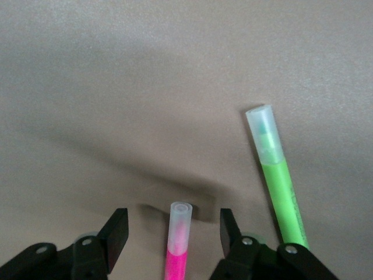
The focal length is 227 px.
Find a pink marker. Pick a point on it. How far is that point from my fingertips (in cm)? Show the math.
Where the fingertips would meet: pixel (173, 228), depth ~ 16.4 cm
Pink marker: pixel (178, 245), depth ~ 16.5 cm
Forward = object depth - fingertip depth = 16.5 - 16.4 = 0.1 cm
Right of the fingertips ~ 0.3 cm
Down from the fingertips ~ 1.3 cm
Total distance = sqrt(forward**2 + right**2 + down**2) = sqrt(0.1**2 + 0.3**2 + 1.3**2) = 1.3 cm
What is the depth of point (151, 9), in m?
0.134
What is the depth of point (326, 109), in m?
0.141
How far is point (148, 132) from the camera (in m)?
0.154
